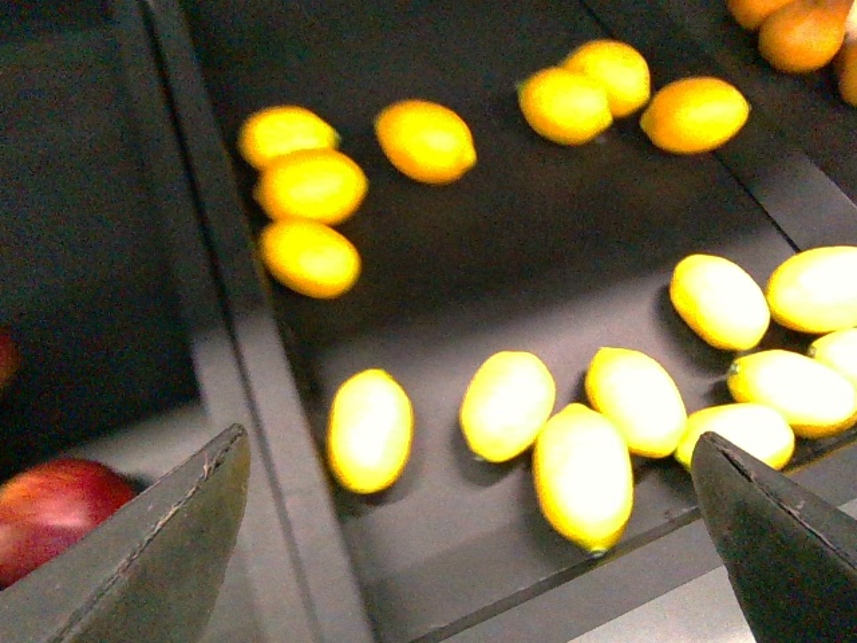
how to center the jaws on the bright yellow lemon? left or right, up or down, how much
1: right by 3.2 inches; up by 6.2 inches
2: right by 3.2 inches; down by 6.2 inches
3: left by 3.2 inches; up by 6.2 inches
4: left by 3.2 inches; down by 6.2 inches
2: right by 3.2 inches; down by 6.2 inches
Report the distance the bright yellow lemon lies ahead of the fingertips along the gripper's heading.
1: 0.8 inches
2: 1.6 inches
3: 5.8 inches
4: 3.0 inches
3: 5.8 inches
